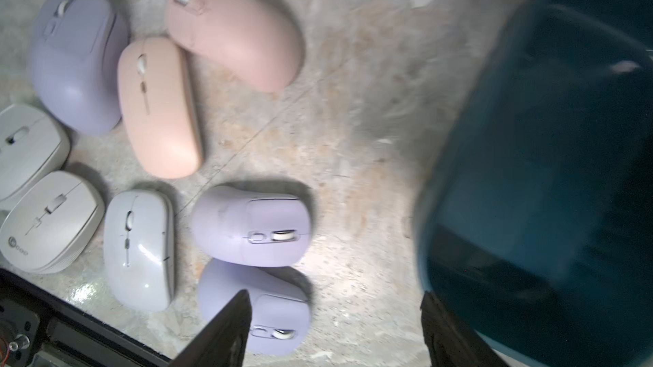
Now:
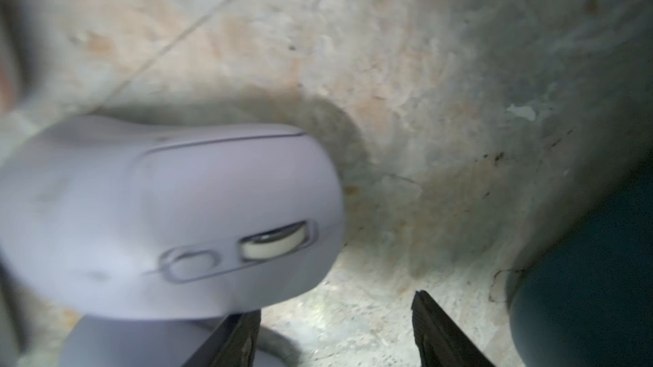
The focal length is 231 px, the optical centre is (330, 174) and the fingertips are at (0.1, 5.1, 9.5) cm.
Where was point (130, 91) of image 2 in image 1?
[236, 157]
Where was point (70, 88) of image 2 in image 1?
[216, 159]
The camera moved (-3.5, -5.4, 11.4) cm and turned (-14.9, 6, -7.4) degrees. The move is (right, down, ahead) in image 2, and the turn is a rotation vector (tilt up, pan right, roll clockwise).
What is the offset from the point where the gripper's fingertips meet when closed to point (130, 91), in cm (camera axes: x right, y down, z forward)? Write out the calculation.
Match in image 1: (236, 157)
Lens distortion: small
Without the rotation = (236, 157) rotated by (14.9, -6, 7.4) degrees = (207, 76)
Disparity in x = 207 - 130 = 77 px
Pixels from centre = 207 - 330 = -123 px
Depth = (focal length * move right - pixels from centre * move ahead) / disparity = (231 * (-3.5) - (-123) * 11.4) / 77 = (-808.5 - (-1402.2)) / 77 = 593.7 / 77 = 7.7 cm
Right of the camera ~ -6.7 cm
Down from the camera ~ -2.6 cm
Offset = (right, down, depth) - fingertips = (-6.7, -2.6, 7.7) - (0.1, 5.1, 9.5) = (-6.8, -7.7, -1.8) cm
Is that point where the fingertips would close? no
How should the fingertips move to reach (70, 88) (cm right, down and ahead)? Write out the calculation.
Match in image 1: (216, 159)
Lens distortion: small
Without the rotation = (216, 159) rotated by (14.9, -6, 7.4) degrees = (183, 75)
Disparity in x = 183 - 70 = 113 px
Pixels from centre = 183 - 330 = -147 px
Depth = (focal length * move right - pixels from centre * move ahead) / disparity = (231 * (-3.5) - (-147) * 11.4) / 113 = (-808.5 - (-1675.8)) / 113 = 867.3 / 113 = 7.7 cm
Right of the camera ~ -8.8 cm
Down from the camera ~ -2.7 cm
Offset = (right, down, depth) - fingertips = (-8.8, -2.7, 7.7) - (0.1, 5.1, 9.5) = (-8.9, -7.8, -1.8) cm
Is that point where the fingertips would close? no
